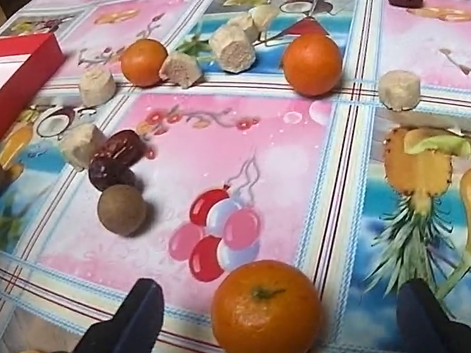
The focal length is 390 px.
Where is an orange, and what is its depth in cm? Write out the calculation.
Location: (267, 307)
Opposite edges: (211, 312), (321, 312)
Size in pixels = 321 − 211 = 110 px
True size ≈ 3.4 cm
Depth = focal length × true size ÷ size in pixels = 390 × 3.4 ÷ 110 = 12.1 cm
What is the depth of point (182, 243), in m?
0.16
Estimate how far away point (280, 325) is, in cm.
10.9
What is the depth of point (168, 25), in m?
0.29
